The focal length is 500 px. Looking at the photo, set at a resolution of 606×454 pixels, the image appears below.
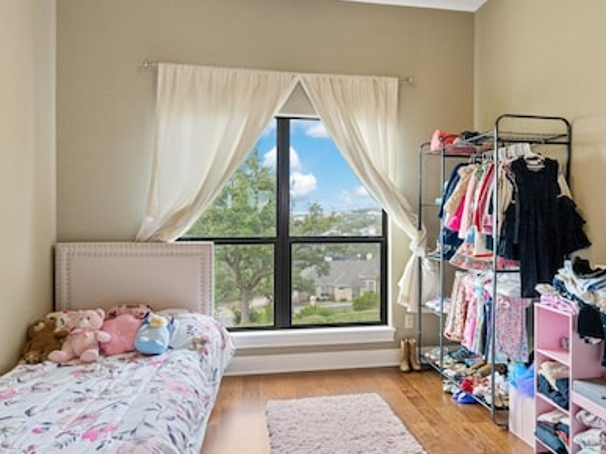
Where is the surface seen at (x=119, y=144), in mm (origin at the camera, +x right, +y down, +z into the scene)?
(-1304, -597, 3724)

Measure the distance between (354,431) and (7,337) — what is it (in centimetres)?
201

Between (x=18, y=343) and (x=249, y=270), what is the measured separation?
156 centimetres

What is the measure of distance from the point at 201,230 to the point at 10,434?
2061 mm

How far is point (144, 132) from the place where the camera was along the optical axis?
3.74 metres

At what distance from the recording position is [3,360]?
9.73 ft

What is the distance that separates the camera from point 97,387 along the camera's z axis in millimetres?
2540

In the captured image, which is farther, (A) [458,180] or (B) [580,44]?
(A) [458,180]

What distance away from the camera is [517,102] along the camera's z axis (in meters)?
3.37

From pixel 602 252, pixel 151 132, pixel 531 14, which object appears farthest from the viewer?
pixel 151 132

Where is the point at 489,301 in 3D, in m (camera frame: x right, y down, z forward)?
(1.16, 0.46, 3.02)

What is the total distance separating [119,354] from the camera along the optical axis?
3.07m

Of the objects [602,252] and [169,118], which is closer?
[602,252]

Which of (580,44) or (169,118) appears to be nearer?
(580,44)

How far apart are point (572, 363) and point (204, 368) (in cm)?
192

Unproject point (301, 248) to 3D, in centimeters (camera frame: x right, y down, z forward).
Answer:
(0, 16, 402)

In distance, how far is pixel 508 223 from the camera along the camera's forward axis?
2.71 metres

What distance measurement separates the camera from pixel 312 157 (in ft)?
13.2

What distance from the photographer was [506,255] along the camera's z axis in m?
2.76

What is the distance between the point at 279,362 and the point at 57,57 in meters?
2.72

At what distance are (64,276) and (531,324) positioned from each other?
306cm

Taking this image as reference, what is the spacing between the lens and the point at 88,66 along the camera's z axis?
366cm

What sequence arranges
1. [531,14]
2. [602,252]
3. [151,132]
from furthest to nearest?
[151,132] > [531,14] > [602,252]
